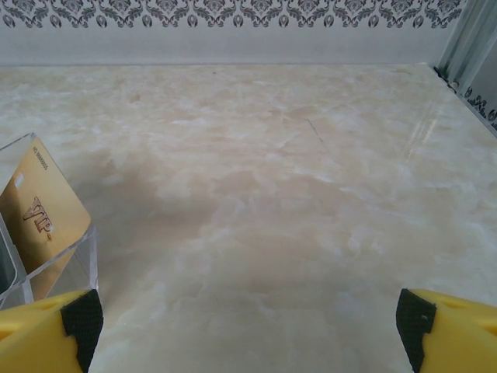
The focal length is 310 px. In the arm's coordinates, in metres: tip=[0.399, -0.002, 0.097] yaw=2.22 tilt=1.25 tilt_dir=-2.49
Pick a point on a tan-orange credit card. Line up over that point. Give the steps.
Tan-orange credit card: pixel (45, 217)
Spot straight below the gripper: below the image
Error right in the image ≈ -0.106 m
Error up in the image ≈ 0.062 m
Image right, in the arm's axes = (cos(yaw), sin(yaw)) = (cos(2.22), sin(2.22)) = (-0.605, 0.797)
Image up, in the arm's axes = (-sin(yaw), cos(yaw)) = (-0.797, -0.605)
Move = error right × image right + error up × image up = -0.106 × (-0.605, 0.797) + 0.062 × (-0.797, -0.605) = (0.015, -0.122) m
New position = tip + move = (0.399, -0.002) + (0.015, -0.122) = (0.414, -0.124) m
Length of the move = √(0.015² + (-0.122)²) = 0.123 m
Lined up before moving (within 0.02 m)? 0.123 ≥ 0.02, so no
